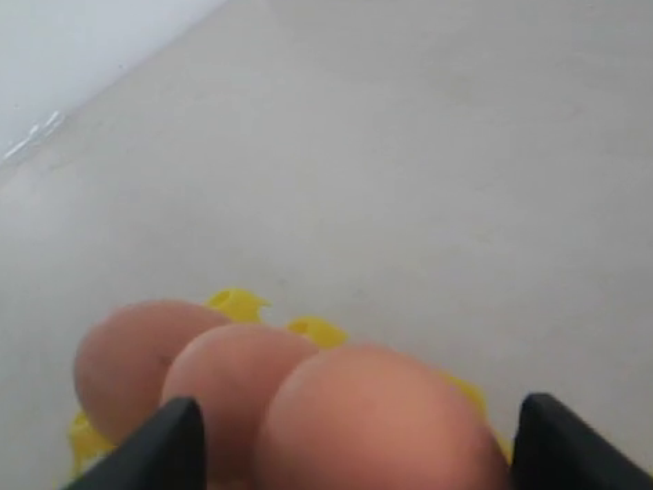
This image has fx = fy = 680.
Estimate the straight-line distance from the gripper tips to the brown egg at [390, 483]. Give it in inches. Leave out the unit.
1.2
